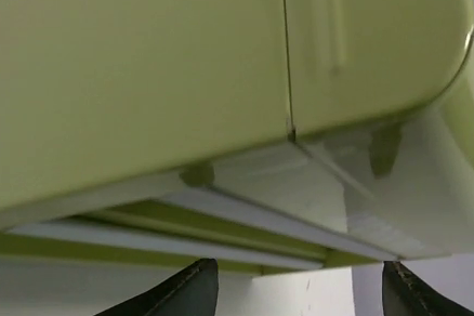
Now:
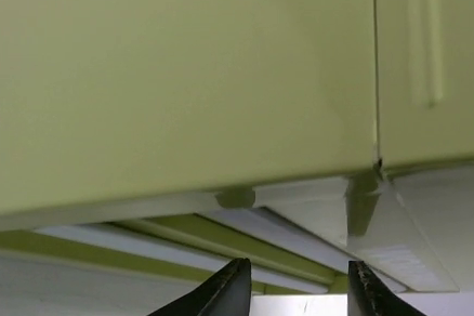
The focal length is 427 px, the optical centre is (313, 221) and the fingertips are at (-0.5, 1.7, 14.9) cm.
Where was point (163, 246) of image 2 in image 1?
[139, 234]
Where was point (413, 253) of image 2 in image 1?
[381, 219]
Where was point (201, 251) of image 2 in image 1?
[181, 236]
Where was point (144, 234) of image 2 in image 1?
[117, 224]
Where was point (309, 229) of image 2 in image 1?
[274, 206]
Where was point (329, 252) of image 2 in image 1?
[306, 228]
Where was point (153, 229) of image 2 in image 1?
[123, 219]
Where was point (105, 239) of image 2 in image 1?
[77, 233]
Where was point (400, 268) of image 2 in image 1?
[379, 236]
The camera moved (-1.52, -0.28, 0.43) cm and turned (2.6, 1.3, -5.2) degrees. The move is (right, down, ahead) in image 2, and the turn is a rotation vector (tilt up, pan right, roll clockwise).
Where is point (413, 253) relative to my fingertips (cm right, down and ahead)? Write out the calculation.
Match in image 1: (381, 219)
Lens distortion: small
Corrected for the turn = (381, 219) rotated by (-2.6, -1.3, 5.2) degrees = (370, 244)
Parallax in x = 370 - 413 = -43 px
Pixels from centre = 370 - 313 = 57 px
Depth = (focal length × move right - pixels from centre × move ahead) / parallax = (427 × (-1.52) - 57 × 0.43) / (-43) = (-649.04 - 24.51) / (-43) = -673.55 / (-43) = 15.7 cm
Right of the camera = (x - centre x) × depth / focal length = (413 - 313) × 15.7 / 427 = 3.7 cm
Down from the camera = (y - centre y) × depth / focal length = (253 - 221) × 15.7 / 427 = 1.2 cm
From the fingertips = (right, down, depth) - fingertips = (3.7, 1.2, 15.7) - (-0.5, 1.7, 14.9) = (4.2, -0.5, 0.8) cm
If I closed now, would that point be between the fingertips? maybe
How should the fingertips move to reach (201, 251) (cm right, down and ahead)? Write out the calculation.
Match in image 1: (181, 236)
Lens distortion: small
Corrected for the turn = (181, 236) rotated by (-2.6, -1.3, 5.2) degrees = (168, 243)
Parallax in x = 168 - 201 = -33 px
Pixels from centre = 168 - 313 = -145 px
Depth = (focal length × move right - pixels from centre × move ahead) / parallax = (427 × (-1.52) - (-145) × 0.43) / (-33) = (-649.04 - (-62.35)) / (-33) = -586.69 / (-33) = 17.8 cm
Right of the camera = (x - centre x) × depth / focal length = (201 - 313) × 17.8 / 427 = -4.7 cm
Down from the camera = (y - centre y) × depth / focal length = (251 - 221) × 17.8 / 427 = 1.3 cm
From the fingertips = (right, down, depth) - fingertips = (-4.7, 1.3, 17.8) - (-0.5, 1.7, 14.9) = (-4.2, -0.4, 2.9) cm
If I closed now, would that point be between the fingertips? no
